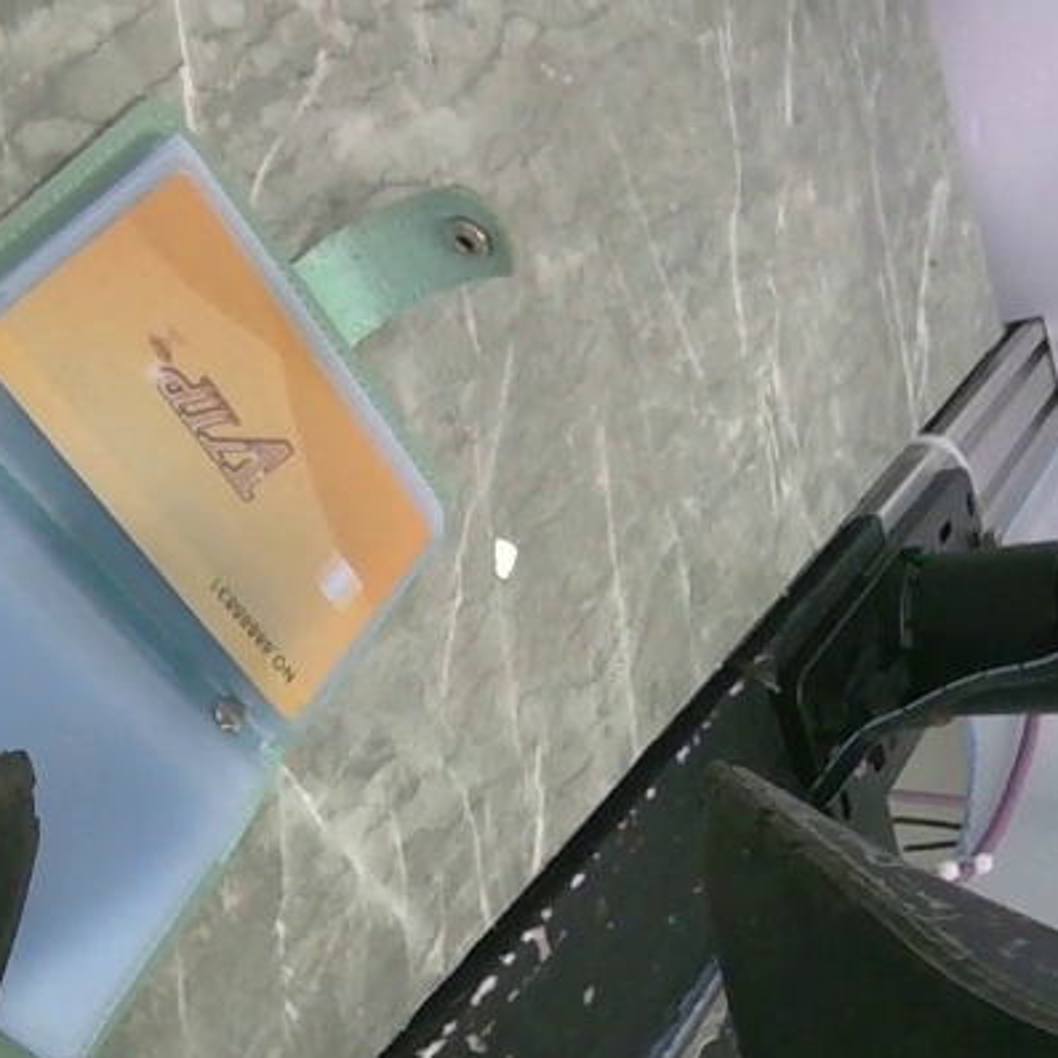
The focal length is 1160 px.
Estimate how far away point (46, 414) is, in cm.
18.2
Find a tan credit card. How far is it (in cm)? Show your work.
Position in the image: (166, 374)
Endpoints: (76, 252), (375, 609)
Span in pixels = √((375 - 76)² + (609 - 252)²) = 466 px
Actual span ≈ 8.5 cm
Depth = focal length × actual span / span in pixels = 1160 × 8.5 / 466 = 21.2 cm
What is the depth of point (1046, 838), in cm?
57.5
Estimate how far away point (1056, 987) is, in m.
0.08
